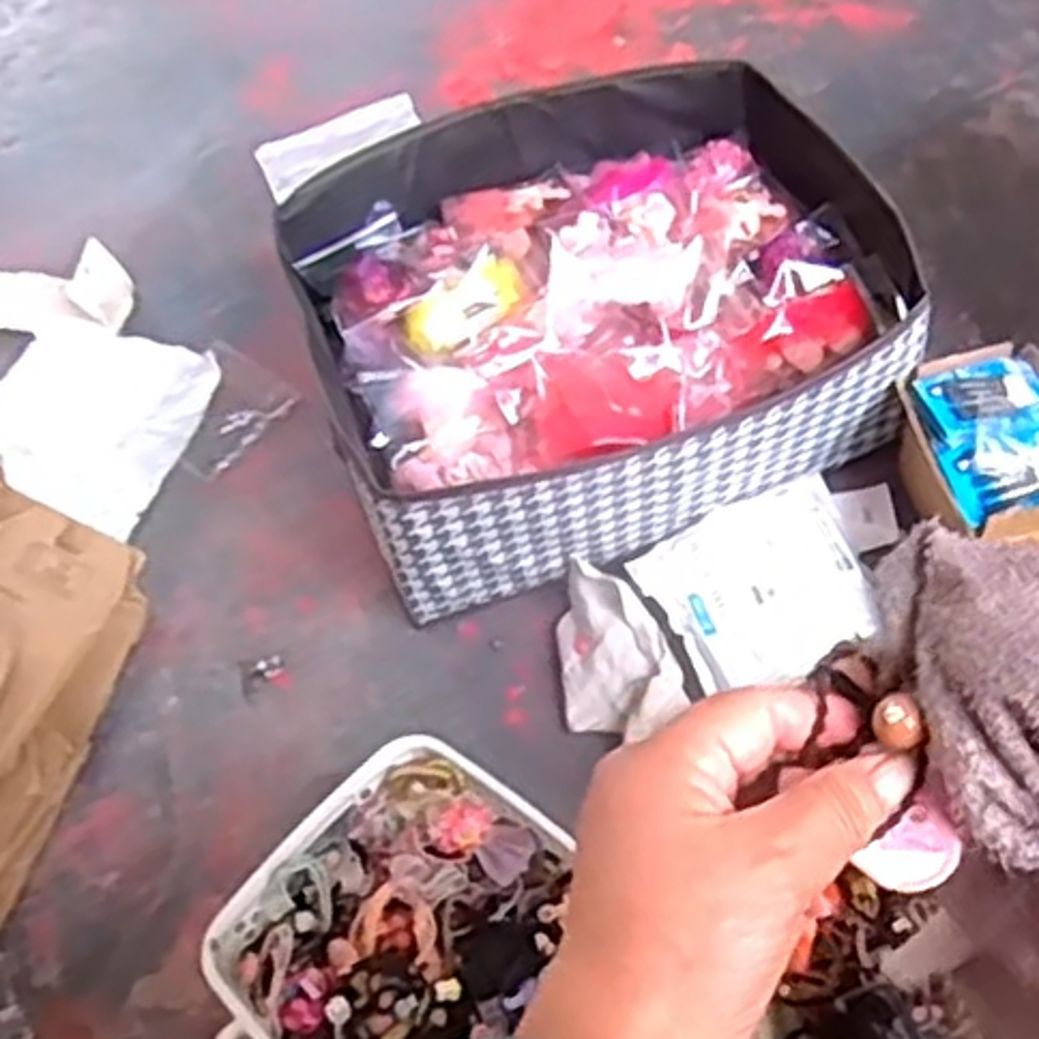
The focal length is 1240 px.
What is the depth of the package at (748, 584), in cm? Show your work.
Edges: (641, 594), (828, 489)
Actual size: about 15.7 cm
Size in pixels = sqrt((828 - 641)^2 + (594 - 489)^2) = 214 px
Depth = focal length * actual size / size in pixels = 1240 * 15.7 / 214 = 91.0 cm
